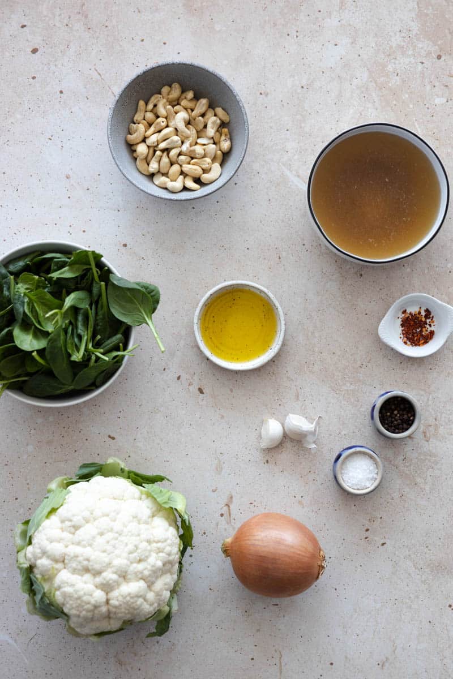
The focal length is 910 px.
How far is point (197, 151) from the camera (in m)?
0.823
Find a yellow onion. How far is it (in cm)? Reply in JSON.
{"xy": [275, 554], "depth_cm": 79.1}
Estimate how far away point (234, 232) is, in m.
0.855
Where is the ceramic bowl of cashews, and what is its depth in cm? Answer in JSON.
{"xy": [179, 131], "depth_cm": 82.6}
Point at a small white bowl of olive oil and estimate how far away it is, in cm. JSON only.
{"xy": [239, 325], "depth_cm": 84.8}
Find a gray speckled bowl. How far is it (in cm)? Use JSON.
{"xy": [201, 89], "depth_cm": 83.6}
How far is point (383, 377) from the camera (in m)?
0.859
